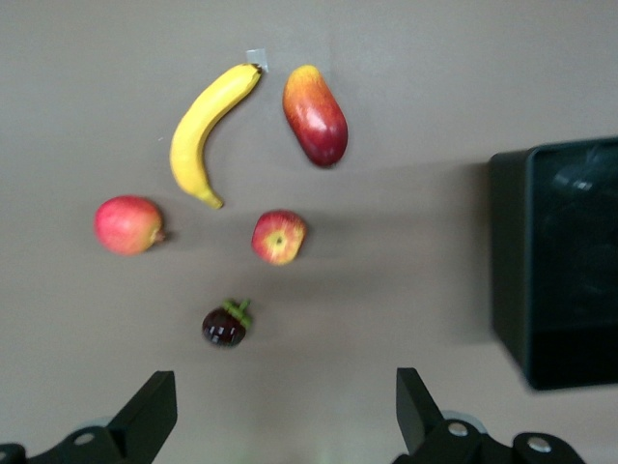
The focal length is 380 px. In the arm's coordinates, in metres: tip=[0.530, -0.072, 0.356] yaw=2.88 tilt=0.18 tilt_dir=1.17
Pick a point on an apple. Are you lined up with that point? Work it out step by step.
Apple: pixel (280, 231)
Spot straight below the gripper: (310, 210)
Offset right in the image ≈ -0.037 m
Offset up in the image ≈ -0.014 m
Image right, in the arm's axes = (cos(yaw), sin(yaw)) = (cos(2.88), sin(2.88)) = (-0.966, 0.259)
Image up, in the arm's axes = (-sin(yaw), cos(yaw)) = (-0.259, -0.966)
Move = offset right × image right + offset up × image up = -0.037 × (-0.966, 0.259) + (-0.014) × (-0.259, -0.966) = (0.039, 0.004) m
Target = tip + move = (0.530, -0.072) + (0.039, 0.004) = (0.569, -0.068) m
Length of the move = √(0.039² + 0.004²) = 0.039 m
Lined up (within 0.02 m)? 0.039 ≥ 0.02, so no
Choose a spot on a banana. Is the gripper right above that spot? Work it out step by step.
Banana: pixel (235, 84)
Spot straight below the gripper: (310, 210)
Offset right in the image ≈ -0.087 m
Offset up in the image ≈ 0.162 m
Image right, in the arm's axes = (cos(yaw), sin(yaw)) = (cos(2.88), sin(2.88)) = (-0.966, 0.259)
Image up, in the arm's axes = (-sin(yaw), cos(yaw)) = (-0.259, -0.966)
Move = offset right × image right + offset up × image up = -0.087 × (-0.966, 0.259) + 0.162 × (-0.259, -0.966) = (0.042, -0.179) m
Target = tip + move = (0.530, -0.072) + (0.042, -0.179) = (0.572, -0.251) m
Length of the move = √(0.042² + (-0.179)²) = 0.184 m
Lined up (within 0.02 m)? 0.184 ≥ 0.02, so no
